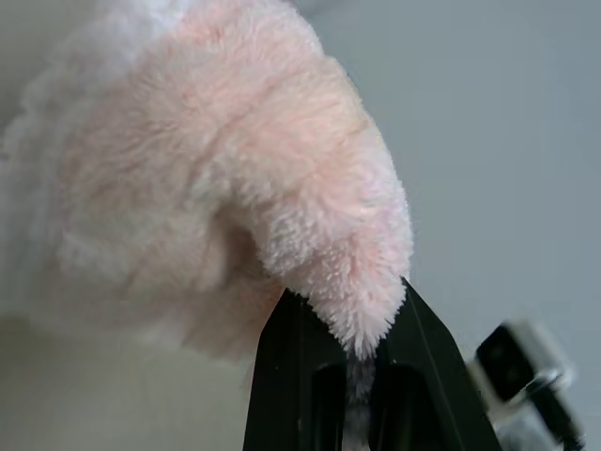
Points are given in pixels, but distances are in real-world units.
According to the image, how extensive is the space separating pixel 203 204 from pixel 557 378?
22.7cm

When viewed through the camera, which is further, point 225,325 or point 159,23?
point 225,325

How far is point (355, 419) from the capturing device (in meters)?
0.070

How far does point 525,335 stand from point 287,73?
0.225 metres

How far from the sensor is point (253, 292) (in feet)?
0.287

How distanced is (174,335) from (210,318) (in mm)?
15

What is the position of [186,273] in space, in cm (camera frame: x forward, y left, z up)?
(7.7, 2.4, -1.0)

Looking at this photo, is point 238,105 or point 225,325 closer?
point 238,105

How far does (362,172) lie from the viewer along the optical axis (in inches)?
2.52

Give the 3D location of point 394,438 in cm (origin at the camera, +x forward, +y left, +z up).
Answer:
(6.6, -1.6, -3.8)

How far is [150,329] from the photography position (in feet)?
0.316

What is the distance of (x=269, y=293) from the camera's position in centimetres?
8.7

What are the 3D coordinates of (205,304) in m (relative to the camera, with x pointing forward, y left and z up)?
(0.089, 0.023, -0.019)

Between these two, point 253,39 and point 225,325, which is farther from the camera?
point 225,325

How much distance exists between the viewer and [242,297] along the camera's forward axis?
0.088 meters

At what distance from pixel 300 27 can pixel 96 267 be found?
6.7 centimetres

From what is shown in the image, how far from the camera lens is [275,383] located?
6.0cm

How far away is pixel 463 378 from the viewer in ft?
0.201

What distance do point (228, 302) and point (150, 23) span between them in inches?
2.41

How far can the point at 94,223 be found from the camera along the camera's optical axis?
71mm
